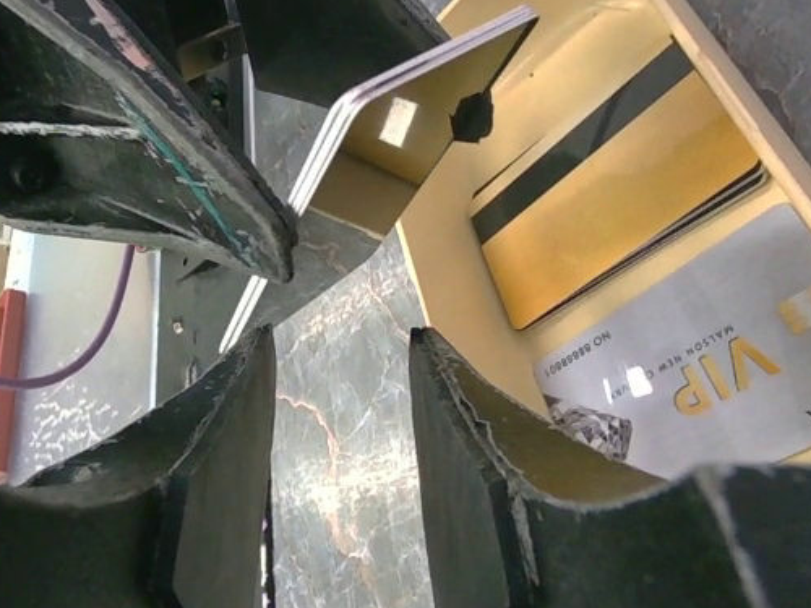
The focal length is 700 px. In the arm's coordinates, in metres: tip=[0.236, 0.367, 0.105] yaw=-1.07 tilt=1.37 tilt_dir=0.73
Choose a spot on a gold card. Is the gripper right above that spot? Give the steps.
Gold card: pixel (617, 182)
Going straight down, the gripper lands at: (579, 394)
Offset right in the image ≈ 0.024 m
Offset up in the image ≈ 0.059 m
Image right, in the arm's axes = (cos(yaw), sin(yaw)) = (cos(-1.07), sin(-1.07)) = (0.480, -0.877)
Image up, in the arm's axes = (-sin(yaw), cos(yaw)) = (0.877, 0.480)
Move = offset right × image right + offset up × image up = 0.024 × (0.480, -0.877) + 0.059 × (0.877, 0.480) = (0.063, 0.007) m
Target = tip + move = (0.236, 0.367) + (0.063, 0.007) = (0.299, 0.374) m
Length of the move = √(0.063² + 0.007²) = 0.063 m
Lined up (within 0.02 m)? 0.063 ≥ 0.02, so no
